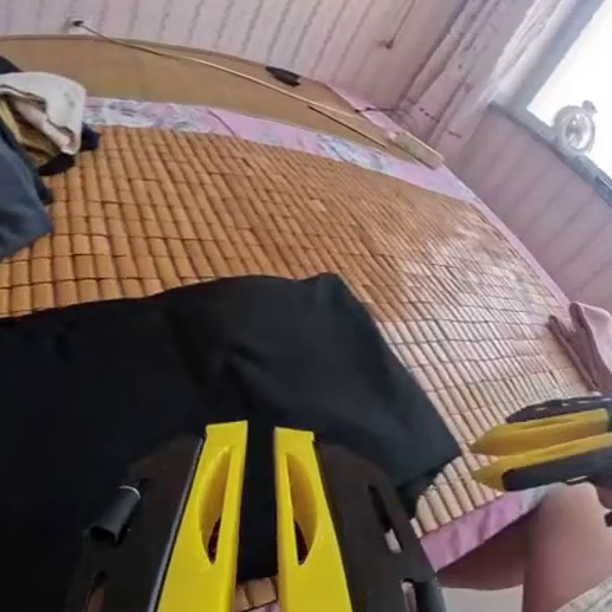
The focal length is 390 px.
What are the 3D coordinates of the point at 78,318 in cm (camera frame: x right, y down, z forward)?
(-22.4, 0.1, 34.9)

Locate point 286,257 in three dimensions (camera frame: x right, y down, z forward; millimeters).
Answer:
(-30, -78, 630)

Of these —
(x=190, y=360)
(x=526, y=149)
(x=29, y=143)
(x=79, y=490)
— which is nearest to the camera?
(x=79, y=490)

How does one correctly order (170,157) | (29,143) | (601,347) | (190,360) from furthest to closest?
(601,347) > (170,157) > (29,143) > (190,360)

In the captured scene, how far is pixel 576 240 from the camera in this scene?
1773 mm

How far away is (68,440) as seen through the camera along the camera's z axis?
0.853 feet

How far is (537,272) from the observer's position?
4.483 feet

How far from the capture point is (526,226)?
1.952 m

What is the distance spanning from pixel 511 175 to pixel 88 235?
2165mm

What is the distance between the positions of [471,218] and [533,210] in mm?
849

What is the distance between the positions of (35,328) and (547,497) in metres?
0.788

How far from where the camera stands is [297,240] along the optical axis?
0.683 m

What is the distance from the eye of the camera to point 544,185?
1874 mm

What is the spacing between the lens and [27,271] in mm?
394

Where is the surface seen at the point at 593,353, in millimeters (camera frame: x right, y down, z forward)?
(801, 73, 933)

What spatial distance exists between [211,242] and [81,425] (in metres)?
0.359

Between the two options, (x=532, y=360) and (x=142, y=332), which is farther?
(x=532, y=360)

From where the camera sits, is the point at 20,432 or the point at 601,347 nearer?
the point at 20,432

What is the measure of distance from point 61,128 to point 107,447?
54.6 cm

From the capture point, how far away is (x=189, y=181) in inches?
27.04

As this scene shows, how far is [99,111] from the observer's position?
2.647 ft

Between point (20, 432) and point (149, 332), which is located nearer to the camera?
point (20, 432)

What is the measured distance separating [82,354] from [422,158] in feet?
5.397
